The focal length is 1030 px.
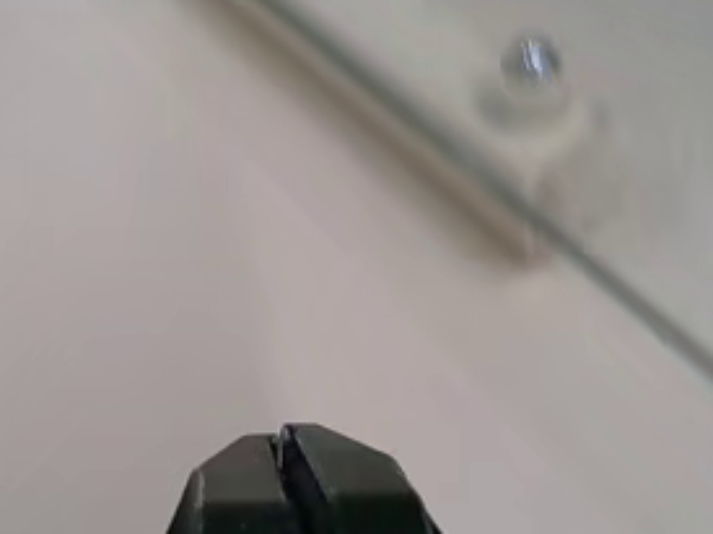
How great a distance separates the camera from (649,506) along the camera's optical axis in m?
0.141

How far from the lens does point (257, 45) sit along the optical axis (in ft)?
0.718

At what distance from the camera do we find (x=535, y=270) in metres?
0.171

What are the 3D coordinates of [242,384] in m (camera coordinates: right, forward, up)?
(-0.019, 0.166, -0.019)

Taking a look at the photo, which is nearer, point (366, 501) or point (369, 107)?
point (366, 501)

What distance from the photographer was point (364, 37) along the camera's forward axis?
0.211 meters

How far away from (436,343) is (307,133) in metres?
0.056

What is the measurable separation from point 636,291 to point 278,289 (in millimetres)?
58

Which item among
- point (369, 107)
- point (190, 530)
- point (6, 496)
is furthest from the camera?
point (369, 107)

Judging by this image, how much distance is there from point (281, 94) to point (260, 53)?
15mm

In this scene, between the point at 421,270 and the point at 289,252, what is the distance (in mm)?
24

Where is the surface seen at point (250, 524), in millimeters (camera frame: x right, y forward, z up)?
(-8, 72, -19)

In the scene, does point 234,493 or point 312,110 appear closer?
point 234,493

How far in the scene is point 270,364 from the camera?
0.167 metres

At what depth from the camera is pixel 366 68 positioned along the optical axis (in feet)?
0.675

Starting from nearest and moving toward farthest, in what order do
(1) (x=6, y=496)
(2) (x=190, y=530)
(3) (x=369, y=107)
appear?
(2) (x=190, y=530), (1) (x=6, y=496), (3) (x=369, y=107)

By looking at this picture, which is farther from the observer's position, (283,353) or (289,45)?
(289,45)

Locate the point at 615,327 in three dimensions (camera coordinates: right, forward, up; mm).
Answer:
(39, 161, -9)

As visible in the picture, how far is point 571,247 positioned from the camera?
6.82 inches

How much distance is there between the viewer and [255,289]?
0.585ft

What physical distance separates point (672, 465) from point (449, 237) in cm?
5.4

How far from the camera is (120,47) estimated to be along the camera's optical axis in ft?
0.748
